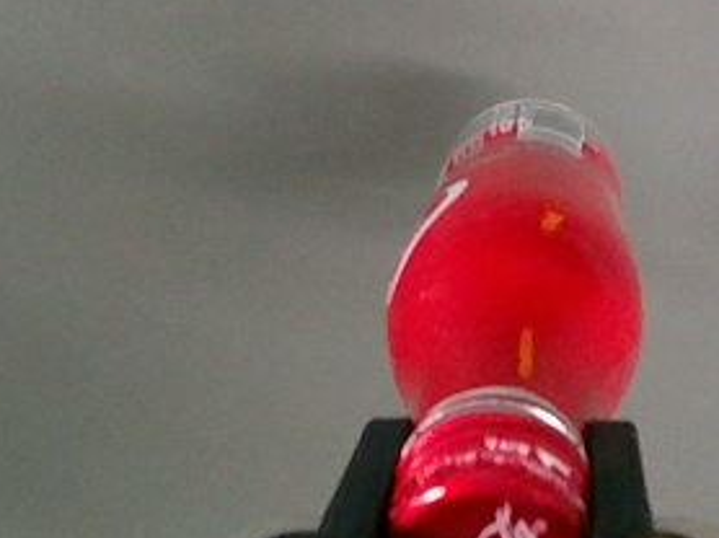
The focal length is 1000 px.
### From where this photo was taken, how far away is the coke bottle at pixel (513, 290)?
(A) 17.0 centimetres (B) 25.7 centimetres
A

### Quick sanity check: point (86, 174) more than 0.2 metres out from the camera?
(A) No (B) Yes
B

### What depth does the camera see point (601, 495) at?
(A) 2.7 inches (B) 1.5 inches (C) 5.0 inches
C

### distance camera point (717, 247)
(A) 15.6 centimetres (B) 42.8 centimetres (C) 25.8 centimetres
B

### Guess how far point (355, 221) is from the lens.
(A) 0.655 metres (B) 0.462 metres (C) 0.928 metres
B

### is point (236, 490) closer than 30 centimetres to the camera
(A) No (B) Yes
A

